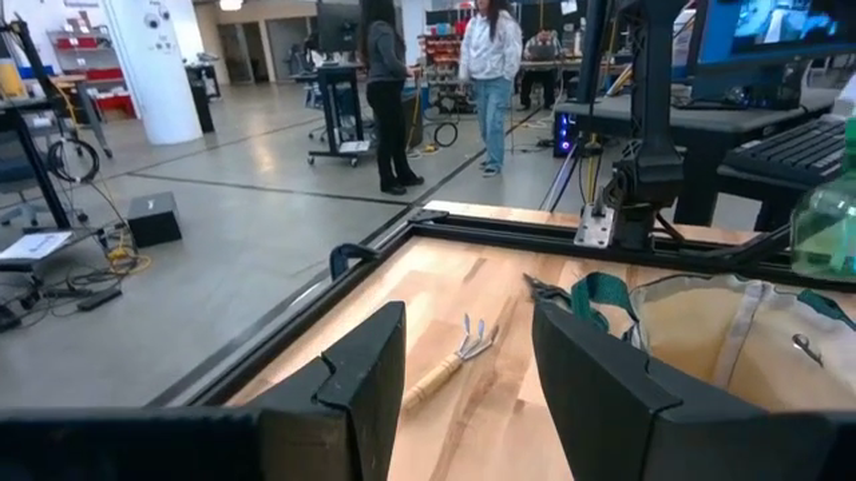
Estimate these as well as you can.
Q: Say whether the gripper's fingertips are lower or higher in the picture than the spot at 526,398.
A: higher
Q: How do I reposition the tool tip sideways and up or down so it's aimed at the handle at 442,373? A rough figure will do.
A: 0 cm to the left; 22 cm down
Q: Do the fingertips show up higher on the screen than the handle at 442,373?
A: yes
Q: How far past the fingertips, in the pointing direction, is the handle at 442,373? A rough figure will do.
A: approximately 28 cm
